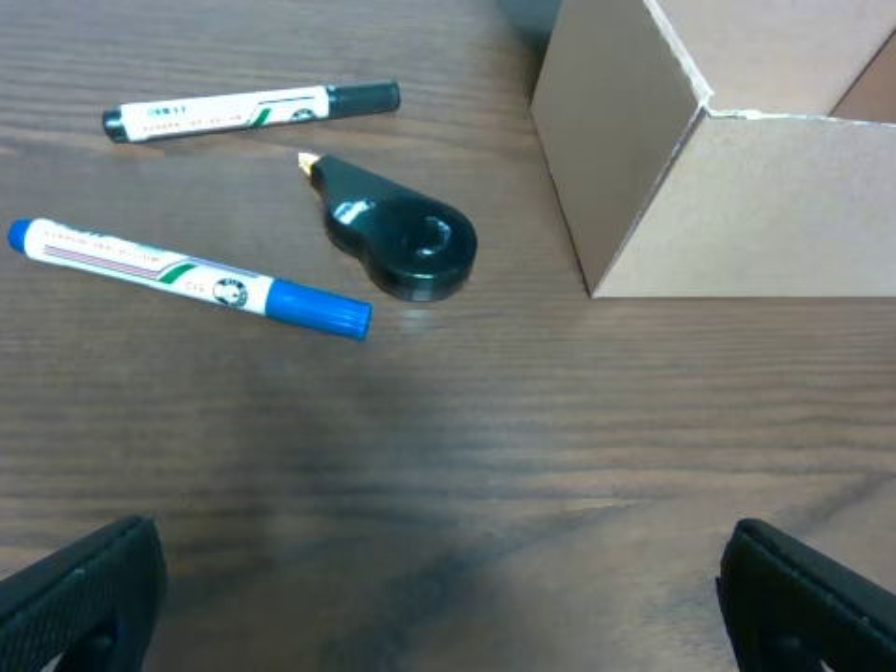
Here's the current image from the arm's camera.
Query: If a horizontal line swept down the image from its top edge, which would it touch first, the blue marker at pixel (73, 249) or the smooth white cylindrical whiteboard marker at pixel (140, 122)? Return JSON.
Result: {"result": "the smooth white cylindrical whiteboard marker"}
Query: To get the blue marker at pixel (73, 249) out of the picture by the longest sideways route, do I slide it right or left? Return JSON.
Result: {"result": "right"}
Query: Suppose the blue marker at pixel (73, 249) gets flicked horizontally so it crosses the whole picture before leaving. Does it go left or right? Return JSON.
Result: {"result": "right"}
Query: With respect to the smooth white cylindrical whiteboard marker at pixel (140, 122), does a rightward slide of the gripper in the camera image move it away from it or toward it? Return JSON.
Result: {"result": "away from it"}
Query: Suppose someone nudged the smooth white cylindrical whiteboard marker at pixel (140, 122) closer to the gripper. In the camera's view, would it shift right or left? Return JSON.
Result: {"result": "right"}
